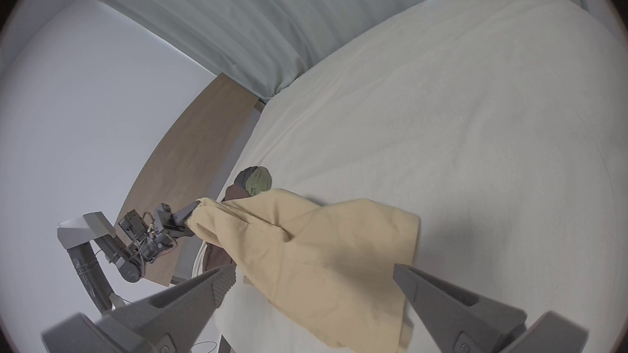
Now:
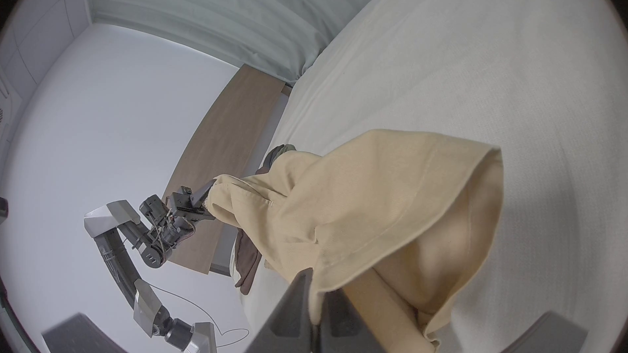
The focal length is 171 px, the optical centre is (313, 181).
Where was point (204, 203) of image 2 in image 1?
[186, 222]
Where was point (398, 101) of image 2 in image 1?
[366, 159]
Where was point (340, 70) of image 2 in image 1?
[317, 107]
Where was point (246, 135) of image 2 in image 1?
[215, 146]
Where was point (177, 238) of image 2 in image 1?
[156, 253]
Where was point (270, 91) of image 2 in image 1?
[243, 104]
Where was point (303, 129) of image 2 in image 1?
[277, 155]
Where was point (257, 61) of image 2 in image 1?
[235, 72]
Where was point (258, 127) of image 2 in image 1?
[227, 140]
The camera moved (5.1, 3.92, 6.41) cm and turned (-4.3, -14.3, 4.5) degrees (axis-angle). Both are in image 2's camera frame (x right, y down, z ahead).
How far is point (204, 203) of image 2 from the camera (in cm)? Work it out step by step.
Match in image 1: (186, 222)
Lens distortion: too large to triangulate
Depth: about 32.6 cm
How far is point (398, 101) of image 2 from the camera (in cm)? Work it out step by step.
Match in image 1: (366, 159)
Lens distortion: too large to triangulate
Depth: about 21.3 cm
